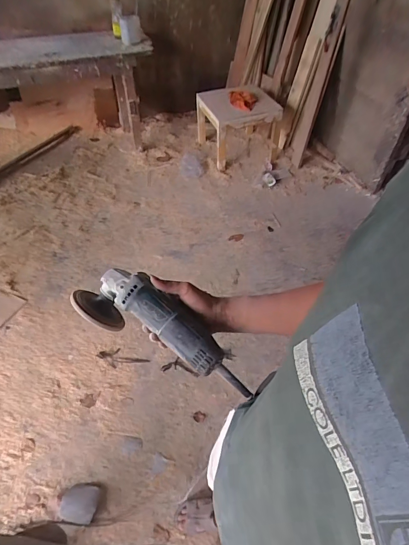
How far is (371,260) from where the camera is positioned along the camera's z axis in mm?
275

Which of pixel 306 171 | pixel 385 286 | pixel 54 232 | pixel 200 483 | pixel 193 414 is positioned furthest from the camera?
pixel 306 171

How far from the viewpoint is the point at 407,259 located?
0.24 metres

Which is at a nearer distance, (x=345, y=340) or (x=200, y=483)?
(x=345, y=340)

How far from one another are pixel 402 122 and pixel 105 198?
2029 millimetres

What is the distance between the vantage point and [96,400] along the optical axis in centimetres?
161.5

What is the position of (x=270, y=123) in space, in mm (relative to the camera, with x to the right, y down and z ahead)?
(482, -1087, 2584)

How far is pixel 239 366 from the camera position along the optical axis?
1713mm

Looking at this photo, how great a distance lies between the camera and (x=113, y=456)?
4.800ft

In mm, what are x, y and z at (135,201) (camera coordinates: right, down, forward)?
(-510, -520, 2607)

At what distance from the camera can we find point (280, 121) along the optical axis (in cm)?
267.0

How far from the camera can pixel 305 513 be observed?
301mm

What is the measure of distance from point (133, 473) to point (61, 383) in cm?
54.8

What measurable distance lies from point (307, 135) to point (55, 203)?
6.334ft

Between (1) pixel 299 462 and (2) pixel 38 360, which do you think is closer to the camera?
(1) pixel 299 462

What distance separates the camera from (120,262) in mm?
2116

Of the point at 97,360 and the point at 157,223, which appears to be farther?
the point at 157,223

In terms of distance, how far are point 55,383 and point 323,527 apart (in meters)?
1.64

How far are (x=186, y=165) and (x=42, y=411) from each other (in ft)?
6.50

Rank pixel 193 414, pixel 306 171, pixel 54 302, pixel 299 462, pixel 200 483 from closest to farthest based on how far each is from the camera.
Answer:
pixel 299 462 < pixel 200 483 < pixel 193 414 < pixel 54 302 < pixel 306 171

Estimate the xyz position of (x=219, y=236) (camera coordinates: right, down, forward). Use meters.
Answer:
(0.102, -0.239, 2.338)

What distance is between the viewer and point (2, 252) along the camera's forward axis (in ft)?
7.60

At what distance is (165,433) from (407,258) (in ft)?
4.88
